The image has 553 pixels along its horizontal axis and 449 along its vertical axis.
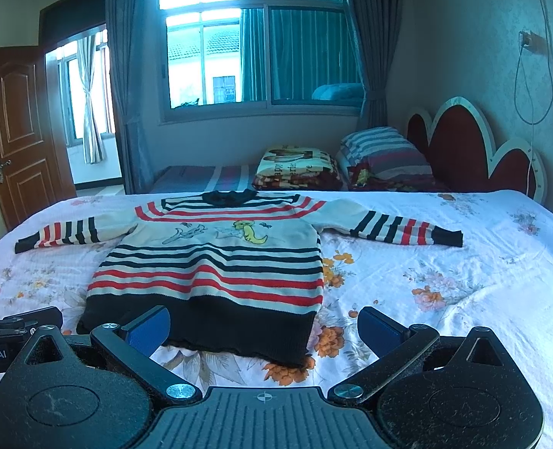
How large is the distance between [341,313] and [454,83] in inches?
74.41

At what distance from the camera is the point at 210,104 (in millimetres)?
2088

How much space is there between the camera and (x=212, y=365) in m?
0.330

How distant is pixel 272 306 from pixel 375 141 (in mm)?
1627

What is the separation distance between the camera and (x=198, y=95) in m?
2.151

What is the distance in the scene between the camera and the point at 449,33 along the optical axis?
1351 millimetres

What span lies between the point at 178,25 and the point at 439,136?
7.205ft

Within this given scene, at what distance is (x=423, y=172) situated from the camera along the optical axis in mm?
1542

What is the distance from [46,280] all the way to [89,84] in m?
3.939

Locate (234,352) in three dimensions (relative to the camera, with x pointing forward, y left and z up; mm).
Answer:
(351, 55, -171)

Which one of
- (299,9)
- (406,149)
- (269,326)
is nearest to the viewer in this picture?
(269,326)

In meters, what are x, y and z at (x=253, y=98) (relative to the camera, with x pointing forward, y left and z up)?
(2.171, 0.180, 1.041)

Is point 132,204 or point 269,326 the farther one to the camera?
point 132,204

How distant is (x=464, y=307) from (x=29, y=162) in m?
2.814

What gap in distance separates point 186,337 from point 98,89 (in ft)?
13.698

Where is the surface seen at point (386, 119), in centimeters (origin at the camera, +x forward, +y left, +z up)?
(210.1, -90.6, 86.4)

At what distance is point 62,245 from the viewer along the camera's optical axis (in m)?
0.583

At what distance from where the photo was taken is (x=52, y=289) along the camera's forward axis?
428mm

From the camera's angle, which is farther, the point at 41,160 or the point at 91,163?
the point at 91,163

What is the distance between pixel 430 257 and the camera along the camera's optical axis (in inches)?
21.55

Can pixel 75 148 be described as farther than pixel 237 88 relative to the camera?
Yes

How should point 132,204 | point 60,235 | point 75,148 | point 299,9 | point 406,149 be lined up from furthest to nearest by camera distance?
point 75,148 → point 299,9 → point 406,149 → point 132,204 → point 60,235

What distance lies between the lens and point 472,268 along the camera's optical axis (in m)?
0.497
